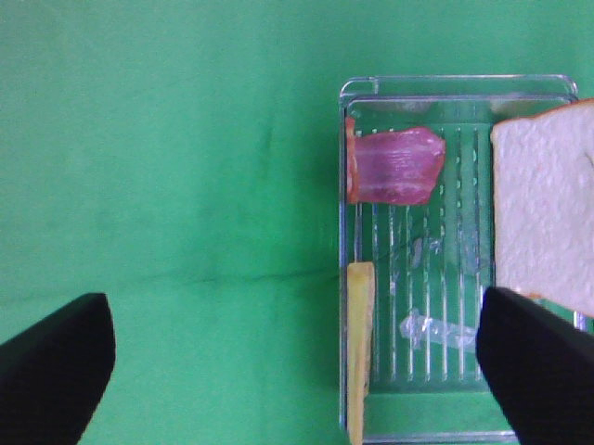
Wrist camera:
(1) What's the distance to the bacon at (394, 166) from the camera position? Tell me briefly.
Solution: I'd say 296 mm.
(2) Can you measure point (558, 183) to the bacon at (394, 166)? Tell me briefly.
Solution: approx 92 mm
(3) Please compute the straight-line distance between point (489, 118) and point (442, 402). Tell me briefly.
Solution: I get 185 mm.
(4) Is point (32, 200) in excess of 190 mm from the lens?
Solution: yes
(5) How far is point (241, 112) from where the picture was taken? Tell me briefly.
Solution: Around 300 mm.
